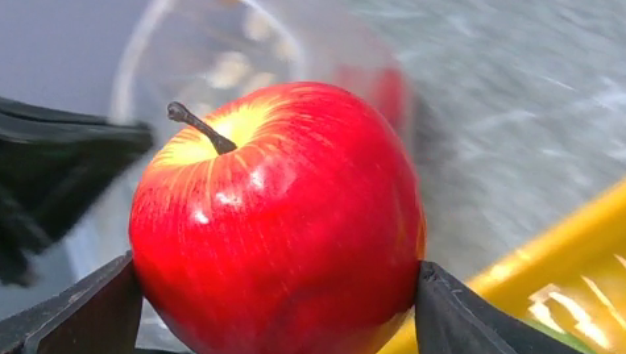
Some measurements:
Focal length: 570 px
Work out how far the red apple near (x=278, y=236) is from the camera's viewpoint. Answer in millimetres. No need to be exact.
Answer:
Approximately 122 mm.
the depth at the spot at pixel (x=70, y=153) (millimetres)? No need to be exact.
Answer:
I'd say 281 mm.
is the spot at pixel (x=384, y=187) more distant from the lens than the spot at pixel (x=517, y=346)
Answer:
yes
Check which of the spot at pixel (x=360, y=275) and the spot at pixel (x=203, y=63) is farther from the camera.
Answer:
My answer is the spot at pixel (x=203, y=63).
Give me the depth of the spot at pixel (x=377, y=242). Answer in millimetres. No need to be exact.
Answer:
Maybe 128 mm.
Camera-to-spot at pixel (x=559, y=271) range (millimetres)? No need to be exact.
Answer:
369 mm.
